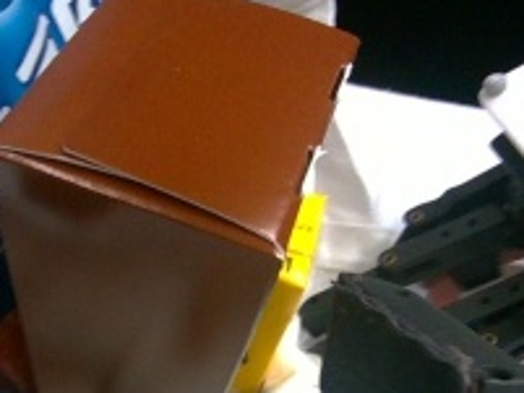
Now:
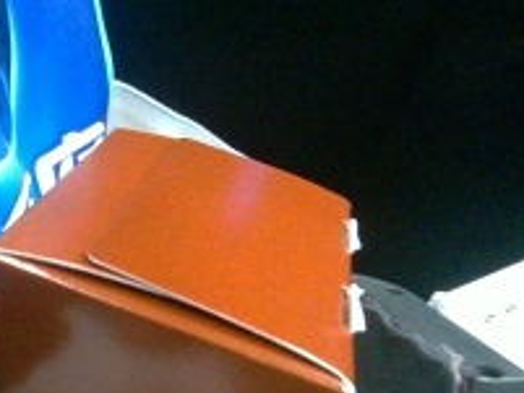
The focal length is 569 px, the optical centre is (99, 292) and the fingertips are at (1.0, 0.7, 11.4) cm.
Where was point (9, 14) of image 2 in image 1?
out of view
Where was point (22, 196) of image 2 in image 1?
[37, 39]
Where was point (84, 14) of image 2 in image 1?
out of view
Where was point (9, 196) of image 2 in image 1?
[22, 40]
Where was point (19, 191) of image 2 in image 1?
[34, 33]
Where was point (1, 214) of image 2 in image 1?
[15, 61]
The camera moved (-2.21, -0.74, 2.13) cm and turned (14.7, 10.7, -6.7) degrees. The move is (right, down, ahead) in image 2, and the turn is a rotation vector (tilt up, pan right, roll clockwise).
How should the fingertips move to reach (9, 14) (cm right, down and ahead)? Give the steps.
Match in image 1: out of view, so can't triangulate
Estimated depth ~ 14.7 cm
Right of the camera = (x - centre x) * depth / focal length = (9 - 99) * 14.7 / 569 = -2.3 cm
Down from the camera = (y - centre y) * depth / focal length = (14 - 292) * 14.7 / 569 = -7.2 cm
Offset = (right, down, depth) - fingertips = (-2.3, -7.2, 14.7) - (1.0, 0.7, 11.4) = (-3.3, -7.9, 3.3) cm
Between the fingers? no
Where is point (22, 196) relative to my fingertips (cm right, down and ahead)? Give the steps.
Match in image 1: (37, 39)
Lens distortion: small
Corrected for the turn = (37, 39) rotated by (-14.7, -10.7, 6.7) degrees = (-44, 183)
Disparity in x = -44 - 22 = -66 px
Pixels from centre = -44 - 99 = -143 px
Depth = (focal length * move right - pixels from centre * move ahead) / disparity = (569 * (-2.21) - (-143) * 2.13) / (-66) = (-1257.49 - (-304.59)) / (-66) = -952.9 / (-66) = 14.4 cm
Right of the camera = (x - centre x) * depth / focal length = (22 - 99) * 14.4 / 569 = -1.9 cm
Down from the camera = (y - centre y) * depth / focal length = (196 - 292) * 14.4 / 569 = -2.4 cm
Offset = (right, down, depth) - fingertips = (-1.9, -2.4, 14.4) - (1.0, 0.7, 11.4) = (-2.9, -3.1, 3.0) cm
Between the fingers? no
